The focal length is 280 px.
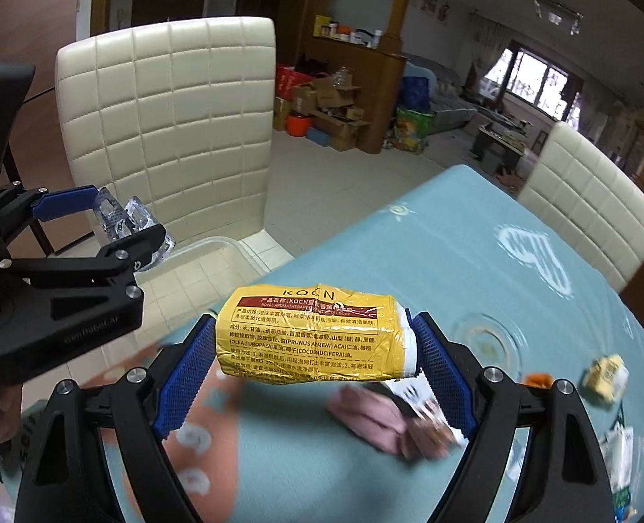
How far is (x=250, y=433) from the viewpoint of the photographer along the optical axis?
0.475ft

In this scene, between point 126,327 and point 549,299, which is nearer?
point 126,327

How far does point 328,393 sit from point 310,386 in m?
0.01

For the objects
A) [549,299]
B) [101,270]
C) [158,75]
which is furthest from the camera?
[158,75]

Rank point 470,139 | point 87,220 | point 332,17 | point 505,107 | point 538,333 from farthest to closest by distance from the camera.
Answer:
1. point 505,107
2. point 470,139
3. point 332,17
4. point 87,220
5. point 538,333

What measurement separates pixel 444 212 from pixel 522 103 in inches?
229.34

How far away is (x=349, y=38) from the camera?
1.77 metres

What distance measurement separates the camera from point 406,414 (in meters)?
0.15

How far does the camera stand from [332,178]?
1825 millimetres

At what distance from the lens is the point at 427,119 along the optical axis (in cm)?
218.8

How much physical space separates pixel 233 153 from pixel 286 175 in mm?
1310

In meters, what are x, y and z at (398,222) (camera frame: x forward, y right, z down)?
(0.313, 0.088, -0.044)

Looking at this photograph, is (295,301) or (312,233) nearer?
(295,301)

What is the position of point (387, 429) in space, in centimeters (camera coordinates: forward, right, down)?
(14.8, 4.1, 10.4)

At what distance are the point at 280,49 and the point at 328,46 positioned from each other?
53.2cm

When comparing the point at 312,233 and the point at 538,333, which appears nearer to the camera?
the point at 538,333

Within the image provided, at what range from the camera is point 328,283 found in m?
0.24

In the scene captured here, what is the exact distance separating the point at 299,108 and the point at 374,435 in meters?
2.35

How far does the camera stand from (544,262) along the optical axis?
32.5 centimetres

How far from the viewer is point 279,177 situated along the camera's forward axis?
1729mm

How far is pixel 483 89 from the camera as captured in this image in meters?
4.10

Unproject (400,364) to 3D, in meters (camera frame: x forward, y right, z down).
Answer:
(0.103, 0.031, 0.041)

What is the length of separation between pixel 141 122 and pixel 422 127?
2.45m
